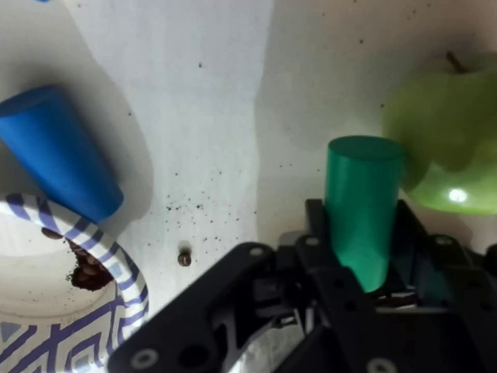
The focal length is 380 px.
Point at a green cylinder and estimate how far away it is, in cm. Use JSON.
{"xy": [362, 178], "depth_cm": 14.0}
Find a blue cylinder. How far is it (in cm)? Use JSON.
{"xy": [62, 155], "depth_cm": 16.5}
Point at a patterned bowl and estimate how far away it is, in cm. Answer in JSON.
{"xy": [129, 282], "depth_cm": 19.6}
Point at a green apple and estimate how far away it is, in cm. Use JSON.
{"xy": [484, 134], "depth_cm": 14.4}
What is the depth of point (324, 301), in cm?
9.1
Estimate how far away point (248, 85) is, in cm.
18.1
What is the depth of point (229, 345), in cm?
10.2
